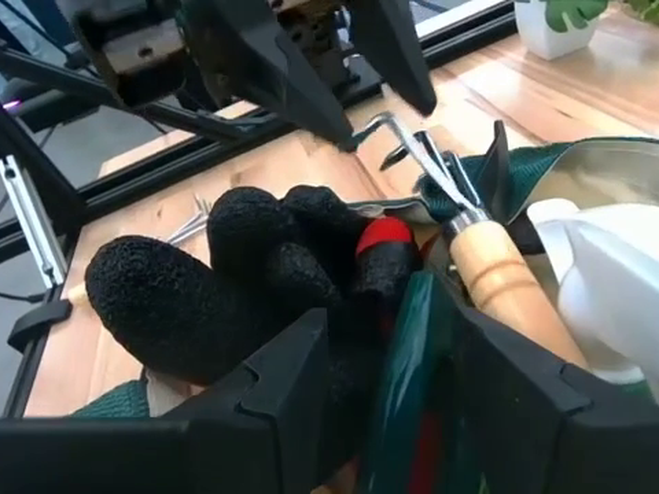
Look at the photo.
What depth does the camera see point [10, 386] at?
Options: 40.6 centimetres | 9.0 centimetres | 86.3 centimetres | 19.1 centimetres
40.6 centimetres
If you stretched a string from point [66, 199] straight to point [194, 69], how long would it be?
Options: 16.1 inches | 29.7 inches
16.1 inches
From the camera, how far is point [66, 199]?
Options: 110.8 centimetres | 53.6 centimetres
53.6 centimetres
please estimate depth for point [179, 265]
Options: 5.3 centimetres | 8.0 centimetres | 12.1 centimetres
12.1 centimetres
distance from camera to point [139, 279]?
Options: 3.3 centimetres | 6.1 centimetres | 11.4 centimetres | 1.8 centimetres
11.4 centimetres
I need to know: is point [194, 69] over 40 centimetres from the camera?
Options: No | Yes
No
